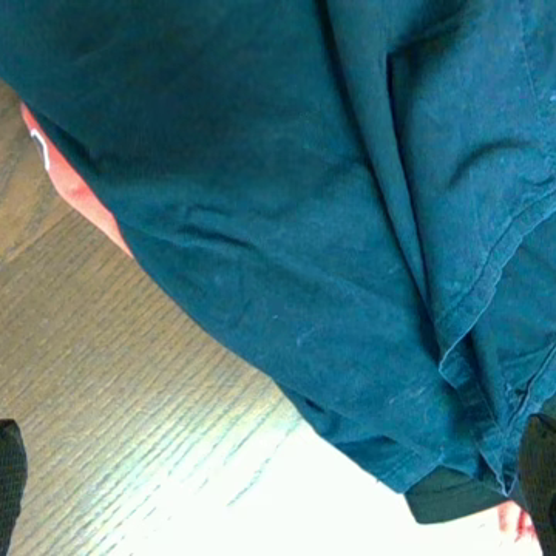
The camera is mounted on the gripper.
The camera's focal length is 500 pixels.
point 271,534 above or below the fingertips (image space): below
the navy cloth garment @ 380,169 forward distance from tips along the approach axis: 14.3 cm
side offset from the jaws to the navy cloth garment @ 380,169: right: 4.8 cm
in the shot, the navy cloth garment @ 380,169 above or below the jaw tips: above
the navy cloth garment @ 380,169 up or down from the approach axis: up
